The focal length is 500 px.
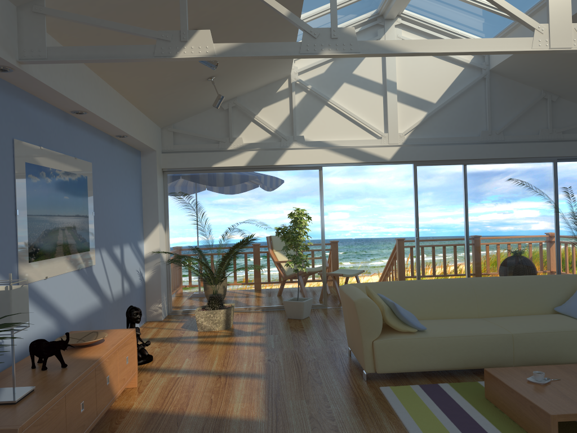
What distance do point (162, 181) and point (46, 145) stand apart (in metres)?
3.14

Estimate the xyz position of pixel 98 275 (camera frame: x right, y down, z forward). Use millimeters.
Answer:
(-1784, 559, 4701)

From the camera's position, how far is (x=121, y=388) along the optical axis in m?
3.52

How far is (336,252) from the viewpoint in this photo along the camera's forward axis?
29.3ft

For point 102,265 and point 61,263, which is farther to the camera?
point 102,265

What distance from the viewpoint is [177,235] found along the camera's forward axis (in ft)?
22.6

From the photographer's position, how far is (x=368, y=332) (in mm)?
3835

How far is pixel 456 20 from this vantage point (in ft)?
21.8

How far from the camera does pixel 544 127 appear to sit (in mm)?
7115

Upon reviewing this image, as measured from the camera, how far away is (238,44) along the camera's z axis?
293 cm

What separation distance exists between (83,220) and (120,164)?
1.38m

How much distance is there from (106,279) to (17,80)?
231 cm

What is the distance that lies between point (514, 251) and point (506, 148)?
4.75ft

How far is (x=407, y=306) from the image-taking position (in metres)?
4.47

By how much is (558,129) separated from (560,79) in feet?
2.61

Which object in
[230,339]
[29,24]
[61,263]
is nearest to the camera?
[29,24]

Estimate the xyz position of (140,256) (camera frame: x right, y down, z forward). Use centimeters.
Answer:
(-185, 50, 624)

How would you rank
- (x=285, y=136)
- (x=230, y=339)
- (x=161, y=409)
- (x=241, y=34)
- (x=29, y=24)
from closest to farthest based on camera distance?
(x=29, y=24), (x=161, y=409), (x=241, y=34), (x=230, y=339), (x=285, y=136)

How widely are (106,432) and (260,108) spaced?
15.9 feet

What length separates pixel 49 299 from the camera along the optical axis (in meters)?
3.63

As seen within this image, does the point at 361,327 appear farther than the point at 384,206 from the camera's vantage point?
No

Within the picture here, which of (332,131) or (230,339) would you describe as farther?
(332,131)

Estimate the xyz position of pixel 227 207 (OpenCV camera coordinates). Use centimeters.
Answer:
(-84, -12, 693)
